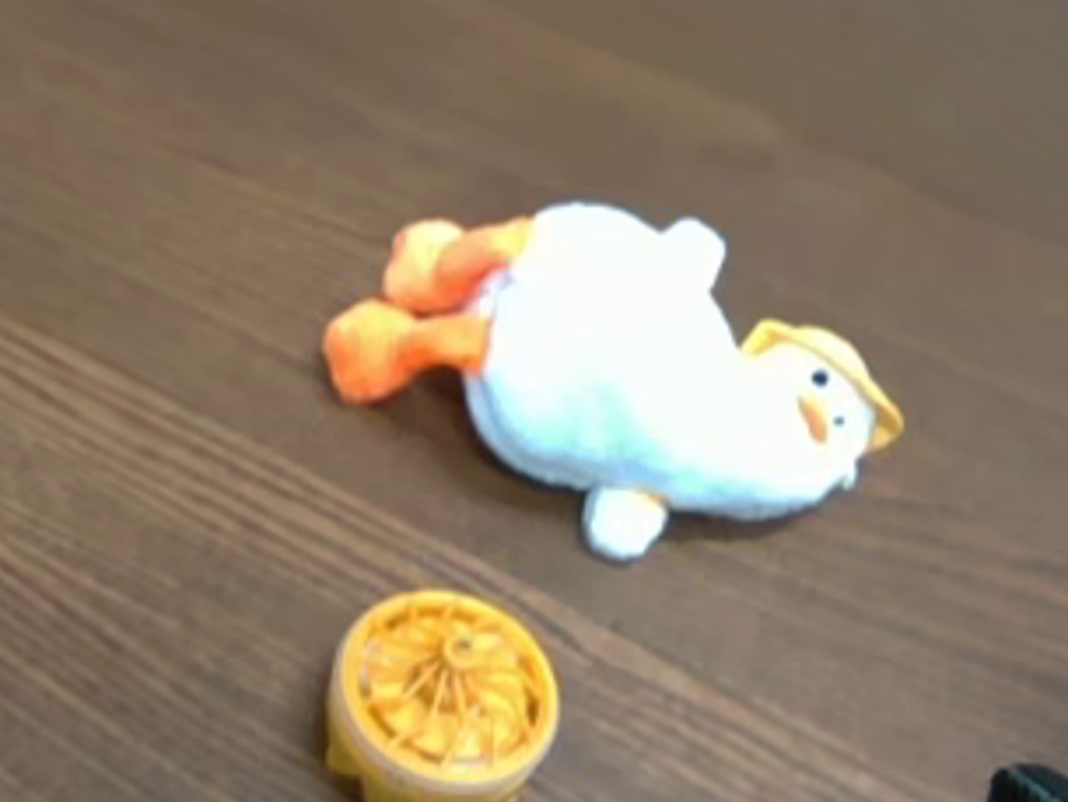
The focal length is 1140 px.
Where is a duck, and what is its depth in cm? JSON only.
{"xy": [653, 415], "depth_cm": 31.0}
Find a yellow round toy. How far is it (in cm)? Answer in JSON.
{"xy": [442, 681], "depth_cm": 25.0}
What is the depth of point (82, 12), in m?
0.49
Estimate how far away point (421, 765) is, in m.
0.24
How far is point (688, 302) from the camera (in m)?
0.32
